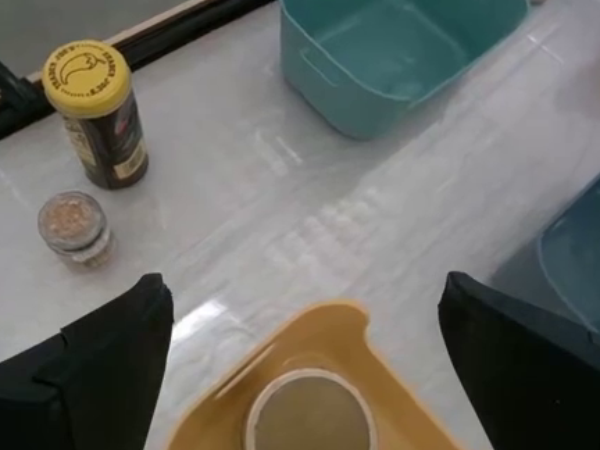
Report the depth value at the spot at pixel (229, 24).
Approximately 432 millimeters.

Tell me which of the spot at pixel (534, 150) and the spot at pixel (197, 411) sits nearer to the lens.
The spot at pixel (197, 411) is nearer the lens.

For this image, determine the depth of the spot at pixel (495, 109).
It's 454 millimeters away.

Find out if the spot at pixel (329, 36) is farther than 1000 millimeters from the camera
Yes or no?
No

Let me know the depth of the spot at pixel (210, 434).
The spot at pixel (210, 434) sits about 285 millimeters away.

